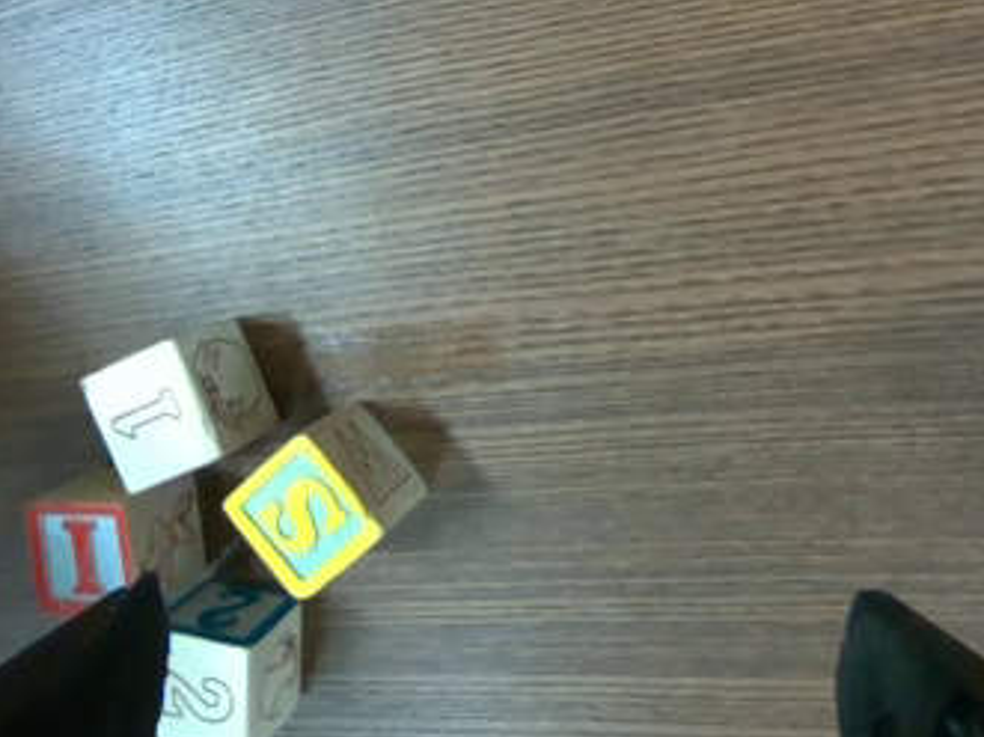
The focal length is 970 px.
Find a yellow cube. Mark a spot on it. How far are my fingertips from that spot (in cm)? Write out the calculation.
Where the fingertips would meet: pixel (500, 637), depth: about 9.5 cm
Yellow cube: pixel (337, 488), depth: about 21.2 cm
Ahead = object depth - fingertip depth = 21.2 - 9.5 = 11.7 cm
Right of the fingertips: about -3.6 cm
Down from the fingertips: about 1.0 cm
Distance = sqrt(ahead^2 + right^2 + down^2) = sqrt(11.7^2 + (-3.6)^2 + 1.0^2) = 12.3 cm
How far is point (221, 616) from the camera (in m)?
0.24
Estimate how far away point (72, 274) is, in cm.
25.9
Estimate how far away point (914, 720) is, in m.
0.08
